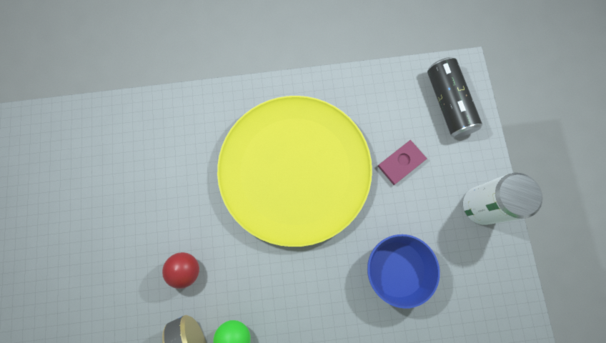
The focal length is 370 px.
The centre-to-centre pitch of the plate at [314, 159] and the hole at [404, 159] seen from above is 8 inches.
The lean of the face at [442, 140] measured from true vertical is 90 deg.
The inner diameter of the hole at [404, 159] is 1 inch.
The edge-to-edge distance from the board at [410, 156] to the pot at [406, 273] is 4 inches.
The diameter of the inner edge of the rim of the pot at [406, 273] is 4 inches.
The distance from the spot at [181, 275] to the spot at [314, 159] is 11 inches.
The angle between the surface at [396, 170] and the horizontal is 0 deg.
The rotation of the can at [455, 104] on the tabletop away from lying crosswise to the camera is 75 deg.
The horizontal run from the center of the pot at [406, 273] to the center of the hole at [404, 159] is 7 inches.
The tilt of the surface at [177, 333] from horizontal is 35 deg.
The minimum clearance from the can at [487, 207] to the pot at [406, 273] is 4 inches.
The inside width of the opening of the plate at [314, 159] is 10 inches.
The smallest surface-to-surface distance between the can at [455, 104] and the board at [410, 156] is 2 inches.
